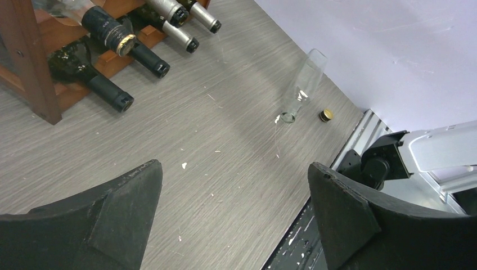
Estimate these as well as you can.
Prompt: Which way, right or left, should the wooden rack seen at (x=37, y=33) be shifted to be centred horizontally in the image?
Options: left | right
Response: right

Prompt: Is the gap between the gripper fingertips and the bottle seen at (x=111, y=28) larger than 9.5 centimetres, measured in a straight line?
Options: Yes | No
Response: Yes

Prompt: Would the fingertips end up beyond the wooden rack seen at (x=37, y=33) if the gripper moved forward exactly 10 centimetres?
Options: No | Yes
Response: No

